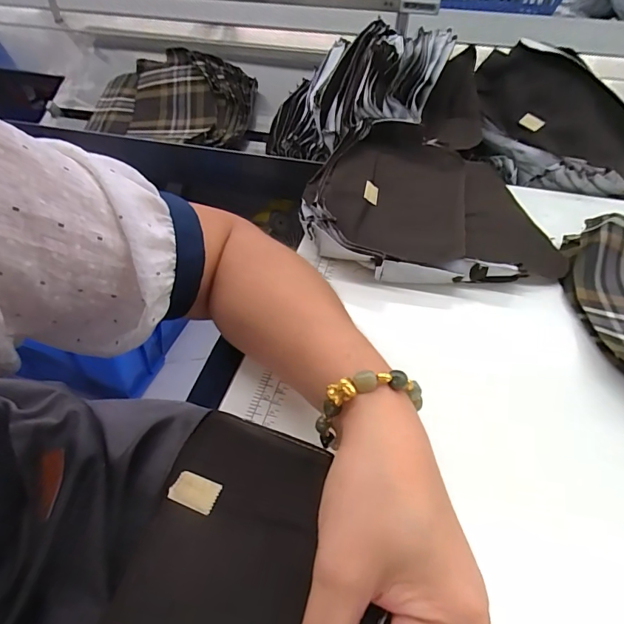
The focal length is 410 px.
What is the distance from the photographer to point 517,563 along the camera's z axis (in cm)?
29.8

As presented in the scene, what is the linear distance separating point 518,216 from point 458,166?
0.112m

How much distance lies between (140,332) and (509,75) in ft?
2.125

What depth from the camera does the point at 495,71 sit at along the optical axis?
63.0cm

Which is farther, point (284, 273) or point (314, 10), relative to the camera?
point (314, 10)

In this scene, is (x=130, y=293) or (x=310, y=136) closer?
(x=130, y=293)

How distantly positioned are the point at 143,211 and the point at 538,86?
0.598 m

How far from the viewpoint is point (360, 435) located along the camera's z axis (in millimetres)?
193

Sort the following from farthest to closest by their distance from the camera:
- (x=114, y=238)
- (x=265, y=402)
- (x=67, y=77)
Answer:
1. (x=67, y=77)
2. (x=265, y=402)
3. (x=114, y=238)

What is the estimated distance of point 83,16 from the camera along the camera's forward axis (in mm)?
921

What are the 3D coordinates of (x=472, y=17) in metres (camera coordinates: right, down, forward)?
(0.404, -0.744, 1.036)

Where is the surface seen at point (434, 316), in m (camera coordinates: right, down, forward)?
(0.114, 0.004, 0.381)

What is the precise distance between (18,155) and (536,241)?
1.509ft

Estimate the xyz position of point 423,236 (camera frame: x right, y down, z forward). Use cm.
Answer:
(11.2, -7.7, 41.4)

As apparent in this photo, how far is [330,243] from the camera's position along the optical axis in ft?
1.311

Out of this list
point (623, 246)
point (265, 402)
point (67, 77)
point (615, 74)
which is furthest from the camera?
point (67, 77)

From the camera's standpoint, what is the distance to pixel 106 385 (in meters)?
0.686

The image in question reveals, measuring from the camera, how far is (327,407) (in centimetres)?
21.3

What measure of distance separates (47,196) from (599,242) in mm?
460

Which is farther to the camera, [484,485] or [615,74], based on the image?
[615,74]

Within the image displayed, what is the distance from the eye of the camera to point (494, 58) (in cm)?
62.3

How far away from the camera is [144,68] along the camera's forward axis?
2.641ft

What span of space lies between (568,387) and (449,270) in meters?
0.136
